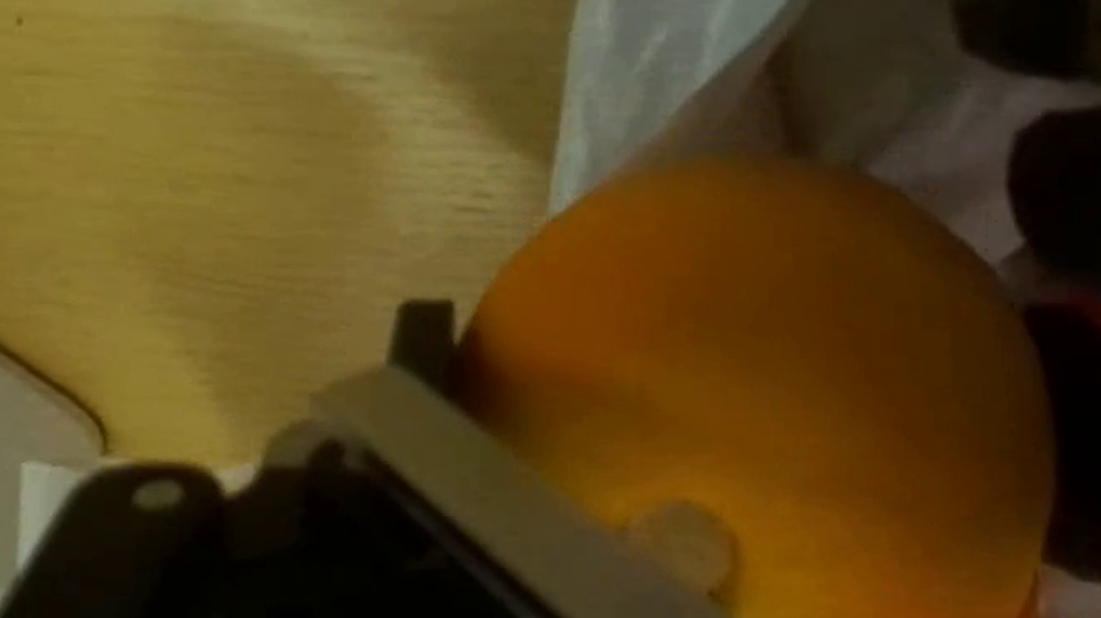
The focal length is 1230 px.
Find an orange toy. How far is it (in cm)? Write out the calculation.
Pixel: (747, 351)
Opposite edges: (558, 219), (1038, 564)
Apparent size = sqrt((1038 - 558)^2 + (564 - 219)^2) = 591 px
True size: about 6.4 cm
Depth = focal length * true size / apparent size = 1230 * 6.4 / 591 = 13.3 cm
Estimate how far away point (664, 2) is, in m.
0.18
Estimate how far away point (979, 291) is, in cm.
13.7
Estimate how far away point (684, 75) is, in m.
0.19
